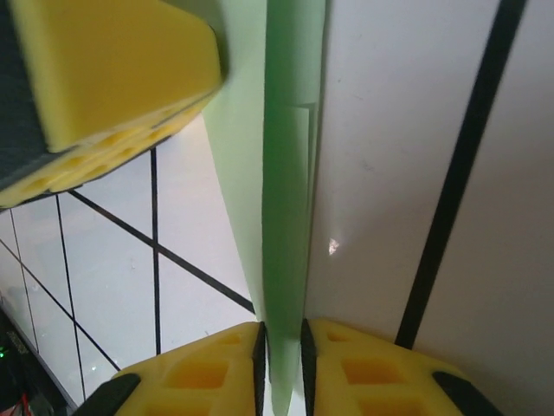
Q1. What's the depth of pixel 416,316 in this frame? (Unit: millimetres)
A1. The depth of pixel 416,316 is 76 millimetres.

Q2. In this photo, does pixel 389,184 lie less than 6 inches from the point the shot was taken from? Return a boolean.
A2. true

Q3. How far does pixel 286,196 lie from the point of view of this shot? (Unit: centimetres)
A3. The distance between the lens and pixel 286,196 is 8.9 centimetres.

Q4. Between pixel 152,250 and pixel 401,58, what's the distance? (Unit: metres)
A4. Measured in 3D, the distance from pixel 152,250 to pixel 401,58 is 0.118 metres.

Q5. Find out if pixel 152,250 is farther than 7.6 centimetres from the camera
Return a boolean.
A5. true

